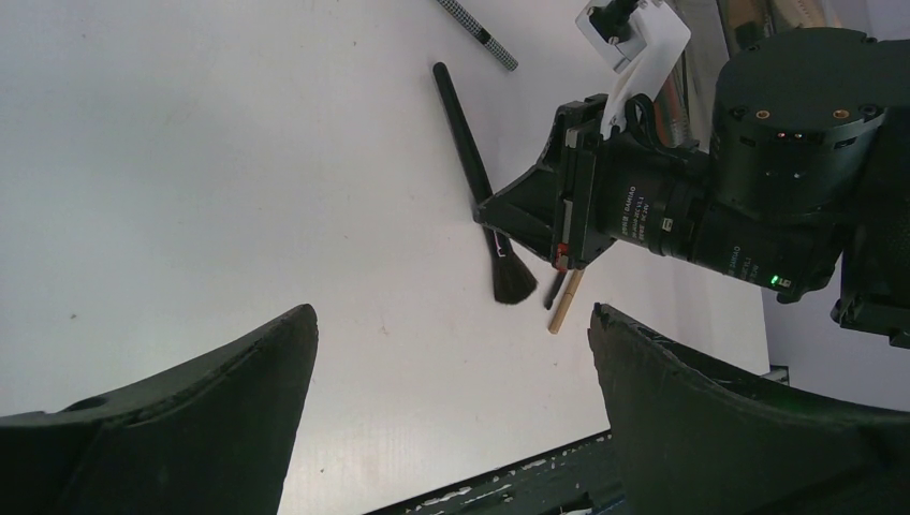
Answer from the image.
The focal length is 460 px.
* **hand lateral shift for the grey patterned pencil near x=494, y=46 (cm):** right by 3
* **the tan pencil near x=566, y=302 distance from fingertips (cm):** 28
